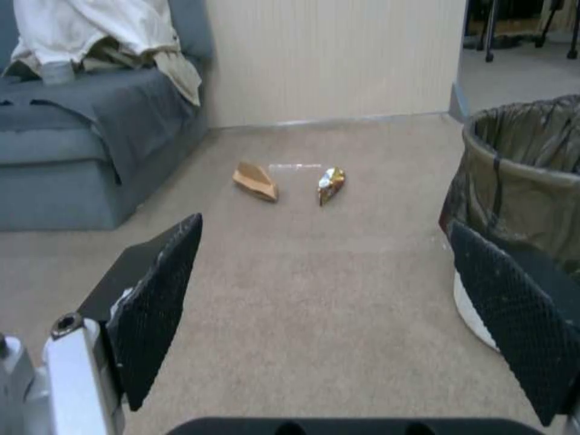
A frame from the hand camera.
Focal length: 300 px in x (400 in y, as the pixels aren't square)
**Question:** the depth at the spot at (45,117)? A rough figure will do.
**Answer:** About 77 cm

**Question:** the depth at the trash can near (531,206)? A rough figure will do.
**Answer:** About 38 cm

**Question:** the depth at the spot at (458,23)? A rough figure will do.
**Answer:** About 128 cm

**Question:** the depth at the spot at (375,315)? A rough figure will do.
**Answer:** About 56 cm

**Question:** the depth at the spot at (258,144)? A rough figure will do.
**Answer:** About 130 cm

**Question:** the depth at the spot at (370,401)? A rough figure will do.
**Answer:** About 43 cm

